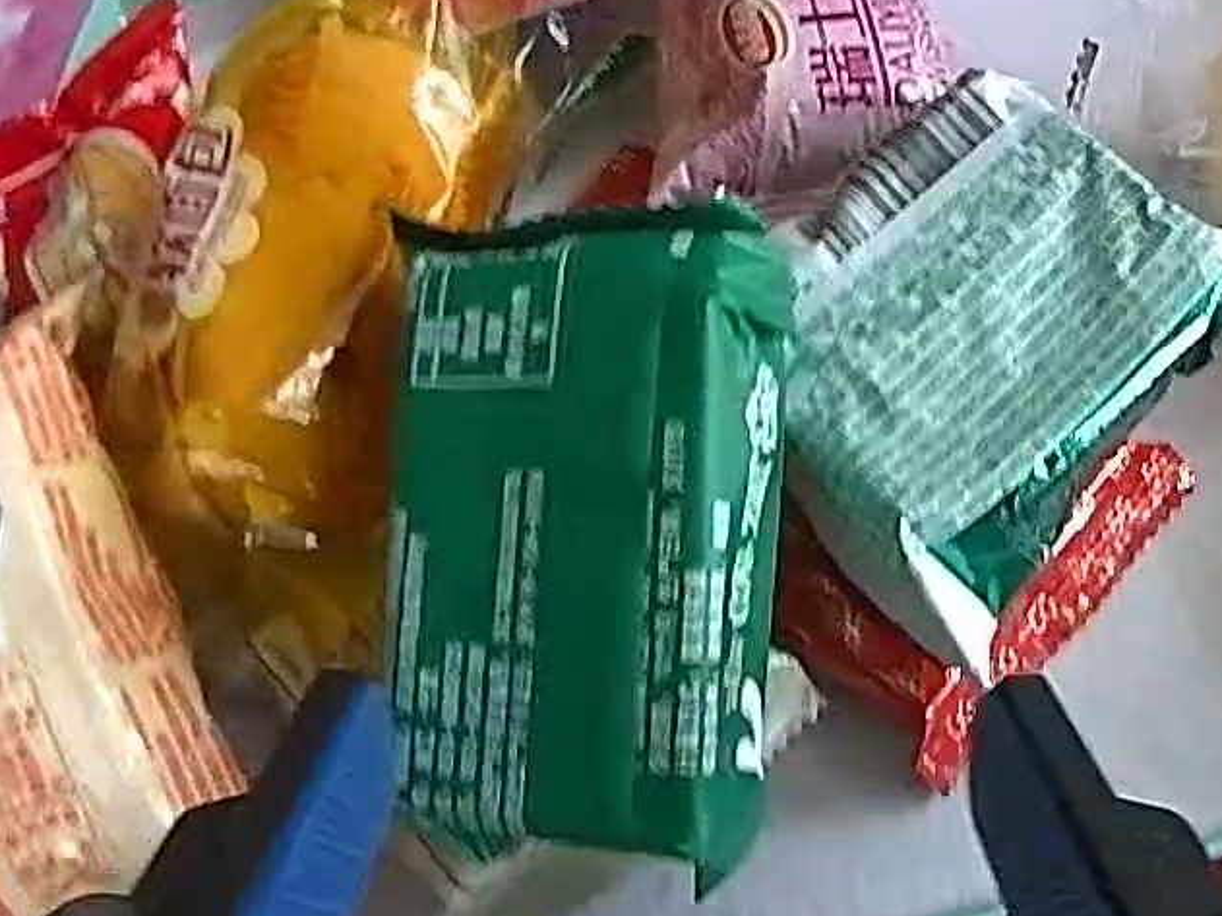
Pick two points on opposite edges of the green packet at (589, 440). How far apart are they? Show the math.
Physical span ≈ 7.2 cm
Opposite edges: (574, 844), (598, 213)
Span in the image = √((598 − 574)² + (844 − 213)²) = 631 px
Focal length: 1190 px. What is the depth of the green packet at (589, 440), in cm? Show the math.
Depth = focal length × physical span ÷ span in the image = 1190 × 7.2 ÷ 631 = 13.6 cm
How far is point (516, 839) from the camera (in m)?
0.128
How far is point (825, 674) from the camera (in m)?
0.168
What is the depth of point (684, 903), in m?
0.158
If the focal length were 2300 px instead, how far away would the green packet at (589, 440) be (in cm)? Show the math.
Depth = focal length × physical span ÷ span in the image = 2300 × 7.2 ÷ 631 = 26.2 cm
